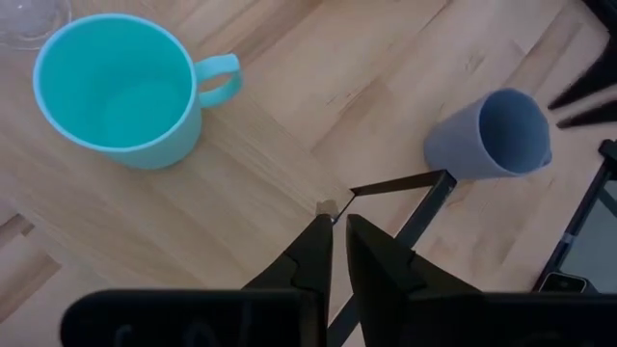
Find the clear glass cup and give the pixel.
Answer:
[29,18]

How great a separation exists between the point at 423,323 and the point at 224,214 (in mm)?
249

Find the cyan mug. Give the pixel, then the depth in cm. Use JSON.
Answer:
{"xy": [120, 92], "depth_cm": 25.1}

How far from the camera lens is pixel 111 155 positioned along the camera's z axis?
0.615ft

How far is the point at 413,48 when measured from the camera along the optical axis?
15.99 inches

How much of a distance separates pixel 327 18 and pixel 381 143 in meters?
0.165

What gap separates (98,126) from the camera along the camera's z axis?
0.235m

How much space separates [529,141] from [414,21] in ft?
0.690

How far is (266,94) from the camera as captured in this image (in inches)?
13.67

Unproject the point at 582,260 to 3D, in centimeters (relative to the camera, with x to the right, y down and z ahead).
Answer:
(38.3, 11.8, 43.5)

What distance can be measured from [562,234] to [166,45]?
533 millimetres

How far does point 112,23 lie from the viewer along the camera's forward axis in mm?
190

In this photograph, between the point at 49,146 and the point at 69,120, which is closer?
the point at 69,120

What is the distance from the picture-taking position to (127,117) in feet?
0.847

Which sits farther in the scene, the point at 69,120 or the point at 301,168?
the point at 301,168

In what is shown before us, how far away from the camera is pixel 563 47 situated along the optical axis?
47.7 cm

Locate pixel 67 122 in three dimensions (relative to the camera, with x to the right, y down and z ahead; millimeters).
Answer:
(-145, -32, 184)

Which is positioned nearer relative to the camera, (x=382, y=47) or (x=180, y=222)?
(x=180, y=222)

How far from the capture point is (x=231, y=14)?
1.139 ft
